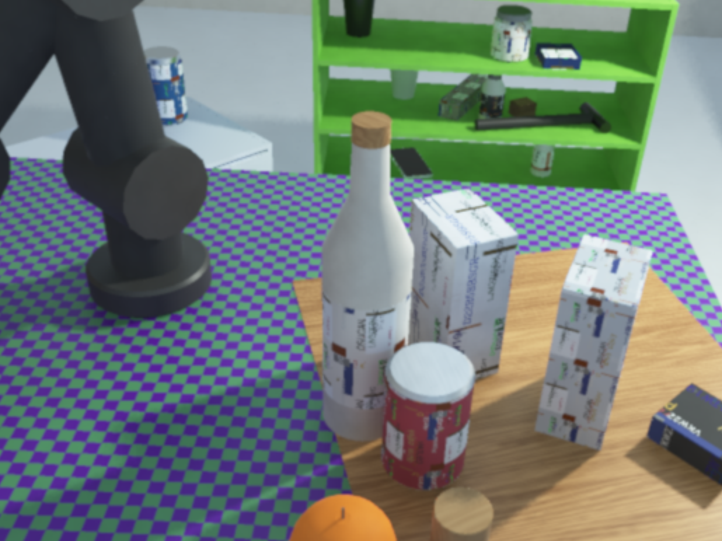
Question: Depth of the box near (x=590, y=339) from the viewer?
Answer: About 69.6cm

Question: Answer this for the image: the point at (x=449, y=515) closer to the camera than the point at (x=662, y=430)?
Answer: Yes

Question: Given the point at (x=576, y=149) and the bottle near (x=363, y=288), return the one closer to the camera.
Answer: The bottle near (x=363, y=288)

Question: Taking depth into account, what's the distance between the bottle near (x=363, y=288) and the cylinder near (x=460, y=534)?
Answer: About 20.2cm

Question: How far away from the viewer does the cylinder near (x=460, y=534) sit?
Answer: About 60.8cm

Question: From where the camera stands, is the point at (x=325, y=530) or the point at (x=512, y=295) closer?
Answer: The point at (x=325, y=530)

